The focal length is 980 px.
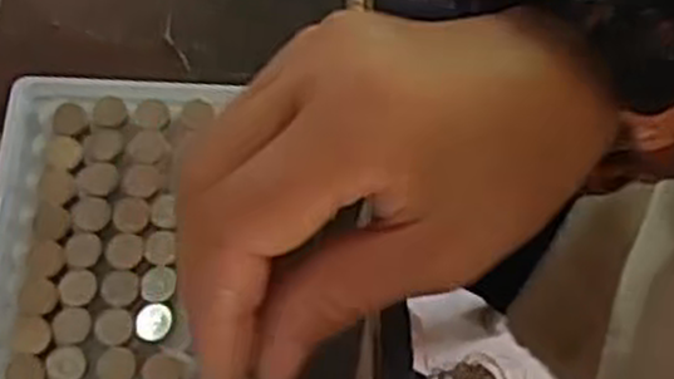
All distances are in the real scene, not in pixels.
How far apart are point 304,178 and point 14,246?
0.446 feet

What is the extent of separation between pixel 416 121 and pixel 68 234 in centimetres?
14.2

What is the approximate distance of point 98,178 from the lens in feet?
1.035

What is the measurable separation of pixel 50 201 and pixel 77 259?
2.2 centimetres

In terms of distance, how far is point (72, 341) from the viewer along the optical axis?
0.299 m

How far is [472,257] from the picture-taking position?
0.800 feet

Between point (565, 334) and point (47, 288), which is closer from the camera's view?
point (47, 288)

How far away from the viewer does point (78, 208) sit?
313 millimetres

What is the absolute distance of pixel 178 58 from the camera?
343mm

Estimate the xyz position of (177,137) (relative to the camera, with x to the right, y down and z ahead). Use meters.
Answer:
(-0.051, -0.017, 0.321)

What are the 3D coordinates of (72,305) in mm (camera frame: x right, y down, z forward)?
(-79, 35, 303)

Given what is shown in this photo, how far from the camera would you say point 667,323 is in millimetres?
323

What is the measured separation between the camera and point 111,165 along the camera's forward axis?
316 millimetres

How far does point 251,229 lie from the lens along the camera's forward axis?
21.9 cm

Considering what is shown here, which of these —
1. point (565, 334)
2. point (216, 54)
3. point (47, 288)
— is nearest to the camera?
point (47, 288)

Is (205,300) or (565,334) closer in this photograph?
(205,300)

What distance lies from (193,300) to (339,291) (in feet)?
0.118

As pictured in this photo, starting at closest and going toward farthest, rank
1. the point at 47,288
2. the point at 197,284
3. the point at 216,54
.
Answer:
the point at 197,284 → the point at 47,288 → the point at 216,54

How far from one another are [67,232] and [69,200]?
0.011 metres

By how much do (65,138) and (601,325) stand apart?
268mm

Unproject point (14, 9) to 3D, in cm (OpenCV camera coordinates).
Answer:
(-11.4, -6.4, 34.9)

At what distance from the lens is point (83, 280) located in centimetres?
30.5

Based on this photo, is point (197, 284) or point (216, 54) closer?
point (197, 284)
